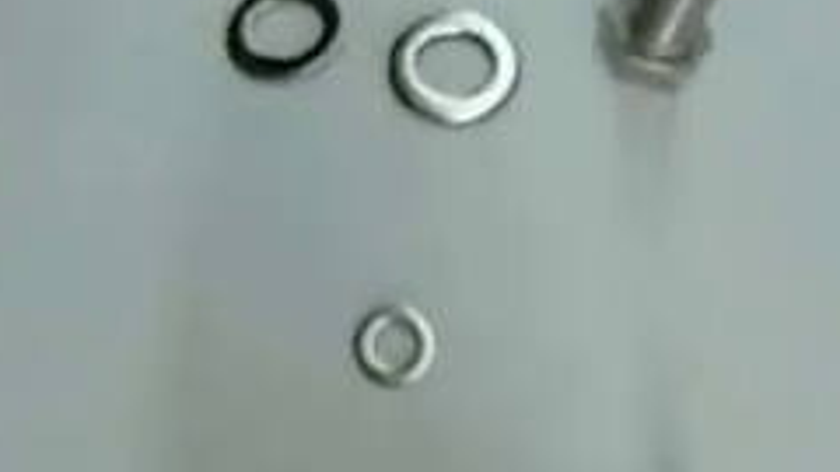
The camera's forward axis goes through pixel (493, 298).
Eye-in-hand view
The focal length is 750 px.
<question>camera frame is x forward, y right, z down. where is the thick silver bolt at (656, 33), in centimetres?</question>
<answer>(18.5, 4.0, -6.9)</answer>
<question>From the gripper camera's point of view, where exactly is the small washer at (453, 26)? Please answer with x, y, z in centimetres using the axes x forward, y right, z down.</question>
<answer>(19.8, -1.4, -7.5)</answer>
